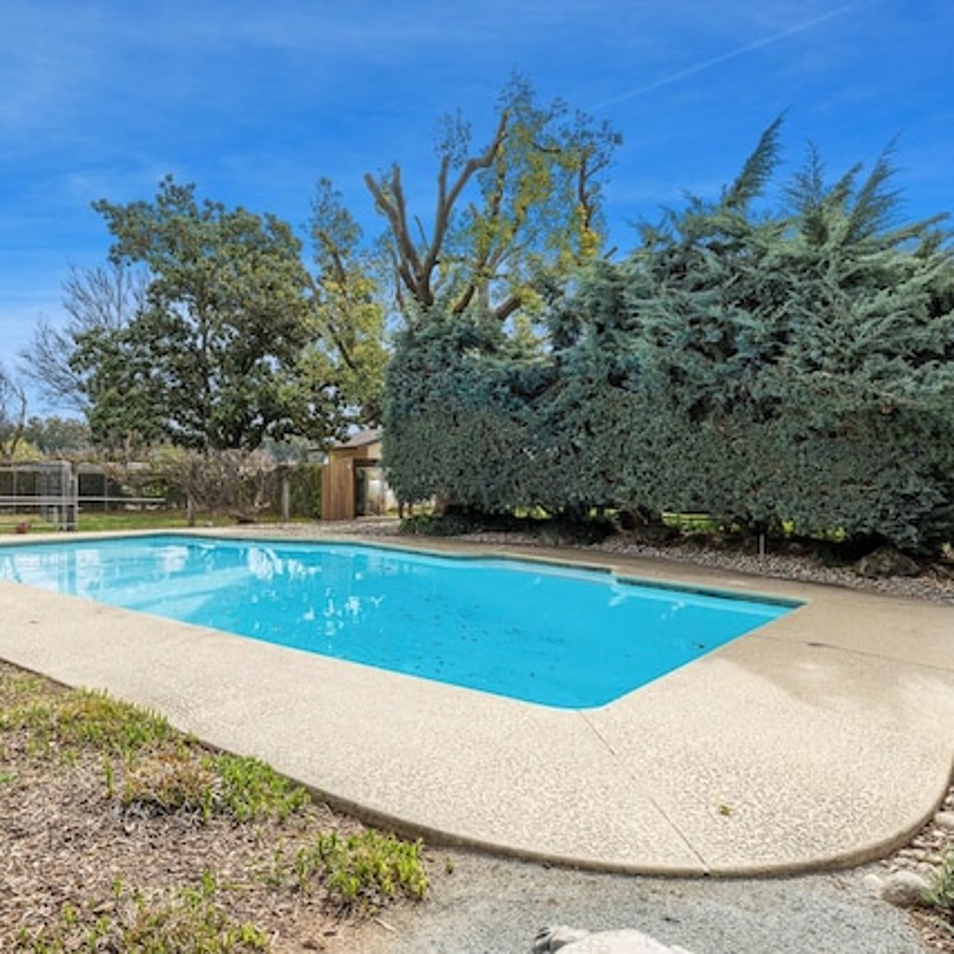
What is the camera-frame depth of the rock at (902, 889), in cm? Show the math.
Edge pixels: (879, 889), (931, 889)
True size across the view: about 16.7 cm
Size in the image = 931 - 879 = 52 px
Focal length: about 710 px
Distance = focal length * true size / size in the image = 710 * 16.7 / 52 = 228.0 cm
